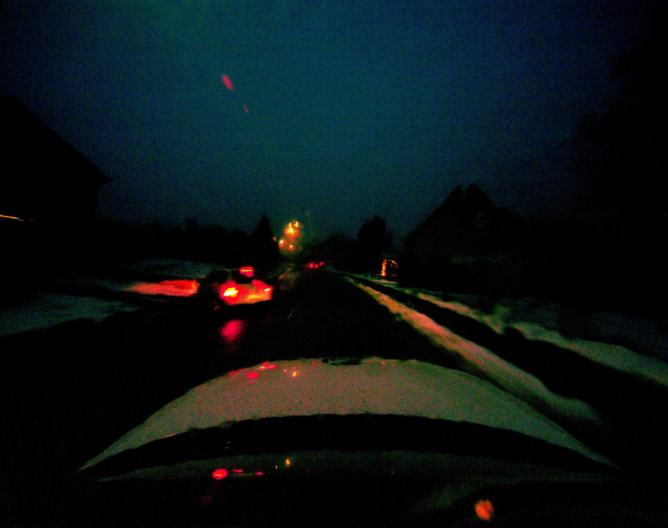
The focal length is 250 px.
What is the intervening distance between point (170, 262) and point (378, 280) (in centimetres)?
1631

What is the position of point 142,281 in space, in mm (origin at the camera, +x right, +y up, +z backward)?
(-12005, -1159, -15328)

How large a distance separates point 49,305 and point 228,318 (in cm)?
485

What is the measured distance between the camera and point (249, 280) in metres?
8.08

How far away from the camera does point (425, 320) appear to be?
628cm

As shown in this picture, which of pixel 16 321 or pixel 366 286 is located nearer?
pixel 16 321

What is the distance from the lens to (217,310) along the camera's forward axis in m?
7.91

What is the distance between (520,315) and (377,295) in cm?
562

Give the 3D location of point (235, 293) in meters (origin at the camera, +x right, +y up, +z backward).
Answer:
(-3.20, -0.95, -7.73)

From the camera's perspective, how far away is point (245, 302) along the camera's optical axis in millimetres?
7890

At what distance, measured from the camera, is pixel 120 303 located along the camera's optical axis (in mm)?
8060

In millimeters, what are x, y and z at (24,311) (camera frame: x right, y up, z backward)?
(-7853, -1215, -6237)

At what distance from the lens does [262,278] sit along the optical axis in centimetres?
822

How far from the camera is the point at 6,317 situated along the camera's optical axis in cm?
576

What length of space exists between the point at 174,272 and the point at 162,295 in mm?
5247

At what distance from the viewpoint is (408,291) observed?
42.6 ft

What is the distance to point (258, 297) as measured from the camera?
26.8 feet

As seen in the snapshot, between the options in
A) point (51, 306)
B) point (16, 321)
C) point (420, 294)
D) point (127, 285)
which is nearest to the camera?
point (16, 321)

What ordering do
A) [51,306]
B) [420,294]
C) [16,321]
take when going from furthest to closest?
[420,294] → [51,306] → [16,321]

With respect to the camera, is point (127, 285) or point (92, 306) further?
point (127, 285)

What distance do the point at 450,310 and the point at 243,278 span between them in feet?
21.7

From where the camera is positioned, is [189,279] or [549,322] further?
[189,279]

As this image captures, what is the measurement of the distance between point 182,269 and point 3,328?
12451 millimetres
